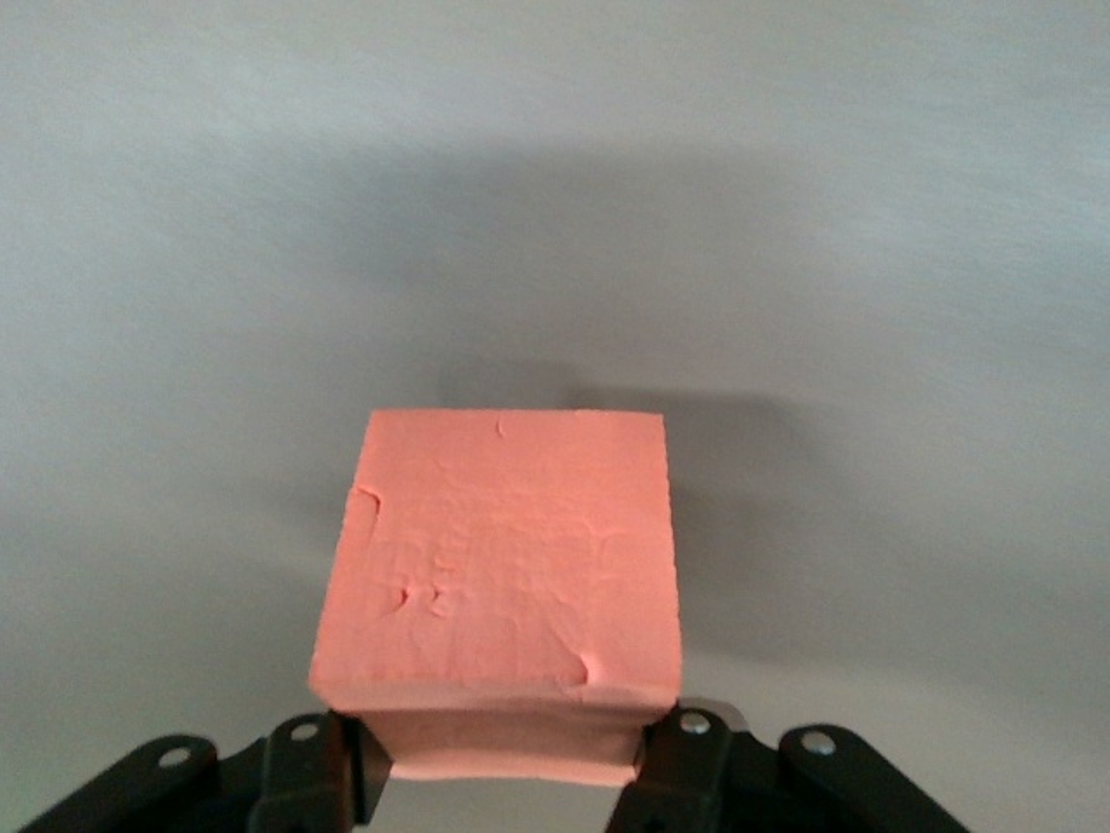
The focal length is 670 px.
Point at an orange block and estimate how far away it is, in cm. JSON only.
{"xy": [498, 637], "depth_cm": 11.0}
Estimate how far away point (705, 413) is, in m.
0.189
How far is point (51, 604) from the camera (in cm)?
28.6
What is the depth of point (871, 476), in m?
0.182
